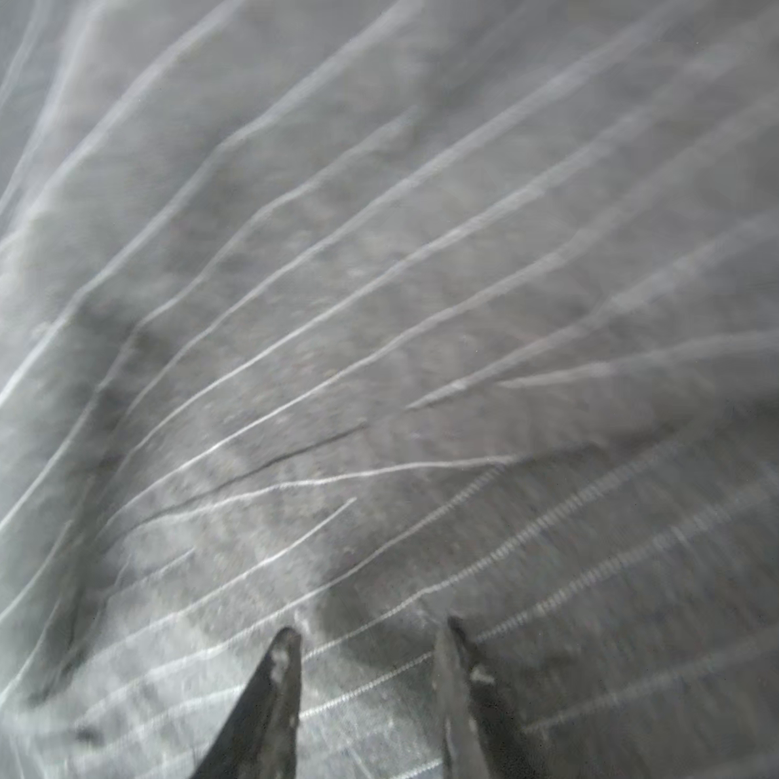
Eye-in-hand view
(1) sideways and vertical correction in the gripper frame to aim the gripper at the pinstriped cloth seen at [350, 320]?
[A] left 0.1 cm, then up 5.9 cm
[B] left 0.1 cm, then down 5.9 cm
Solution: [A] left 0.1 cm, then up 5.9 cm
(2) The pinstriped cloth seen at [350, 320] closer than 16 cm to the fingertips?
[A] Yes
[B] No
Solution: [A] Yes
